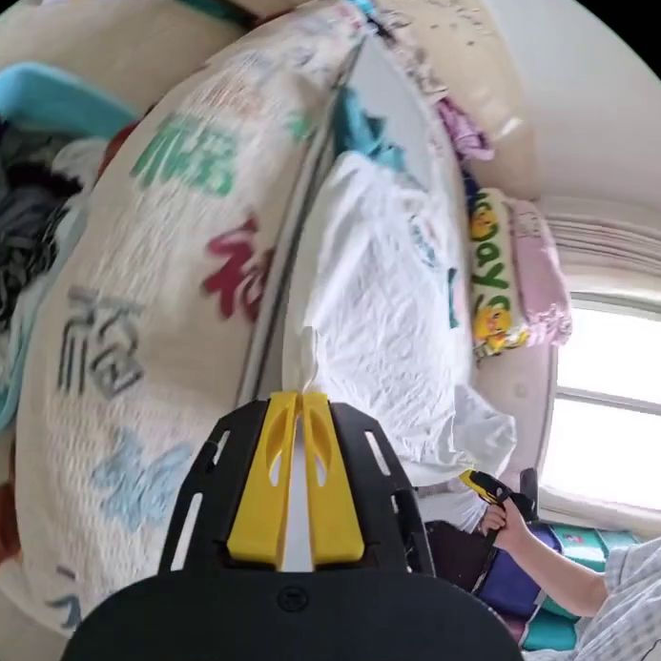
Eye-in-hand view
Depth to the spot at pixel (136, 325), please. 161 millimeters
Checking: how far is the spot at pixel (382, 526) from my camera right now? 58 millimeters
Could you estimate how far the spot at pixel (472, 376) is from the camera? 1611 millimeters
How far away from the viewer does the spot at pixel (533, 423) sit? 1473 millimeters
Along the viewing direction, how far away is the spot at pixel (489, 238)? 1398 millimeters
